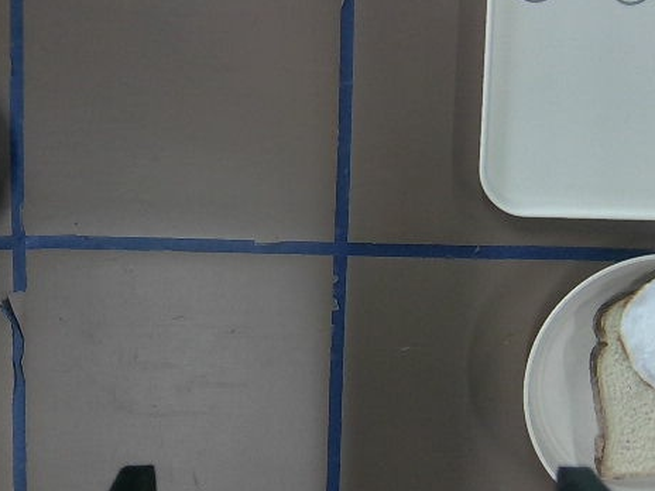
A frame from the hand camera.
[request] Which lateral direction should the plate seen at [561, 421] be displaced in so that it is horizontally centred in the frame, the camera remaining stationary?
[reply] Left
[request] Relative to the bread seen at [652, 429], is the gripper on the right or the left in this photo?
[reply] Left
